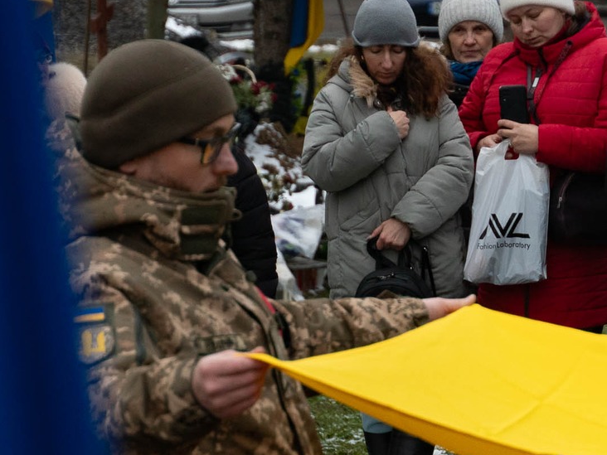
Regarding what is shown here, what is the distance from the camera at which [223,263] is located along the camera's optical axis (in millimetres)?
4040

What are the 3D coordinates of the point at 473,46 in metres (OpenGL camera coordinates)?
(0.76, 0.81, -8.83)

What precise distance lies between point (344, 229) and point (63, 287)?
7145 mm

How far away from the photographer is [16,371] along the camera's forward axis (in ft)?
3.11

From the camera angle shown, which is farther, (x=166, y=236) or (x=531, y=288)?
(x=531, y=288)

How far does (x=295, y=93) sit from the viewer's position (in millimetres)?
16975

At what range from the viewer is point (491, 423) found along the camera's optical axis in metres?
4.04

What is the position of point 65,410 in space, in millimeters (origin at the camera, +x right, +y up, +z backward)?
(-113, -88, -955)

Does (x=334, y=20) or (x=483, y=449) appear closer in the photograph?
(x=483, y=449)

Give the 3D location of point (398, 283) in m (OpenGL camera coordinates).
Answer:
(0.35, -0.21, -7.31)

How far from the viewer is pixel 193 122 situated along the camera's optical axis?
12.5ft

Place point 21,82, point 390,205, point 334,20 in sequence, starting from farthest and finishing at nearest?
1. point 334,20
2. point 390,205
3. point 21,82

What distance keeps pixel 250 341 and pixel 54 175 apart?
2895mm

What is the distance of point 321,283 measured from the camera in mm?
12682

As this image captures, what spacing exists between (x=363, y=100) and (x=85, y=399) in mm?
7137

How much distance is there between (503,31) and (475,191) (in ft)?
8.33

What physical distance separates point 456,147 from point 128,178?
4311 millimetres

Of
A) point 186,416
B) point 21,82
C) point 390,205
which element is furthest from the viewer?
point 390,205

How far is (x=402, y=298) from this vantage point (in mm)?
4553

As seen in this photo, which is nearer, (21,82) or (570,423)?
(21,82)

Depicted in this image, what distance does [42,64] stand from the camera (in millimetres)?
1089

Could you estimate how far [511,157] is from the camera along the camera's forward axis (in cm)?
806

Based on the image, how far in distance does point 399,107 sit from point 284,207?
4.87 metres
